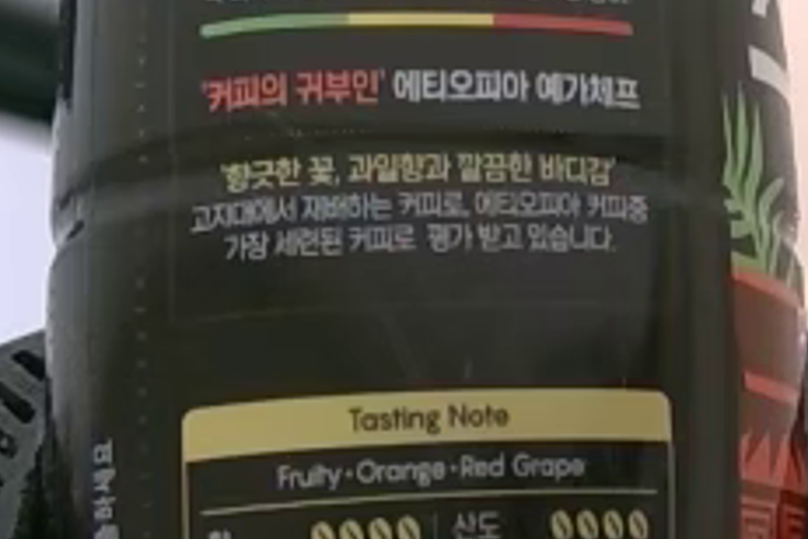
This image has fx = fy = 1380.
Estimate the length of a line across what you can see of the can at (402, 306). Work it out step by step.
Actual size ≈ 5.2 cm
Edge pixels: (50, 306), (799, 306)
Size in pixels = 799 - 50 = 749 px
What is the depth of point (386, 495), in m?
0.085
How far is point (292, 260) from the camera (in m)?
0.087
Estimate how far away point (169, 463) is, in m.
0.087
